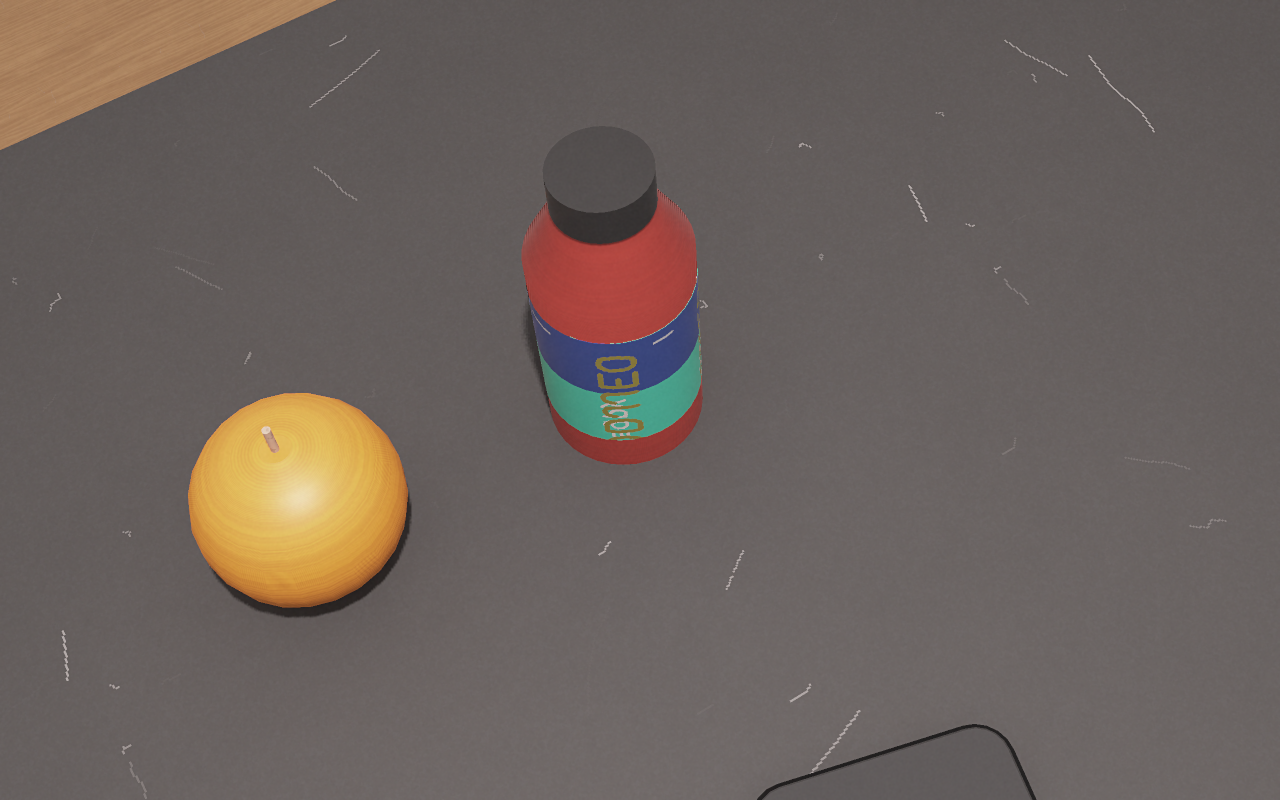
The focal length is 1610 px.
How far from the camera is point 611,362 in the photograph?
45.9cm

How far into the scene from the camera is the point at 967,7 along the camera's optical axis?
60.7 centimetres

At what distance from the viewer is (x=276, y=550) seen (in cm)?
44.5

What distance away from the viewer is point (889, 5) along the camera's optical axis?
610mm

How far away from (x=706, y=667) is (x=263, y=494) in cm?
13.6

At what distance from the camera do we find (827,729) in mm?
457

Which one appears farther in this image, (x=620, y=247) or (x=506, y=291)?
(x=506, y=291)

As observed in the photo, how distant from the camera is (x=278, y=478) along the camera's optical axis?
0.445 metres

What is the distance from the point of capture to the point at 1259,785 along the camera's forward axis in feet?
1.448

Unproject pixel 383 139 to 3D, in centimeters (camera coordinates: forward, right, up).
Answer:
(58.8, -9.4, 9.5)

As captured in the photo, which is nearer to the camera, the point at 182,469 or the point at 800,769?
the point at 800,769

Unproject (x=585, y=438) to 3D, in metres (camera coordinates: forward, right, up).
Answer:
(0.500, -0.017, -0.012)

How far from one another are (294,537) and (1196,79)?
1.182ft

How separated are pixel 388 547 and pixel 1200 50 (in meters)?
0.348

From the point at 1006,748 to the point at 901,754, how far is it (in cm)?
2.9

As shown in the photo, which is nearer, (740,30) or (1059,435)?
(1059,435)

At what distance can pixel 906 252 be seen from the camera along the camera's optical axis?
54.6 cm
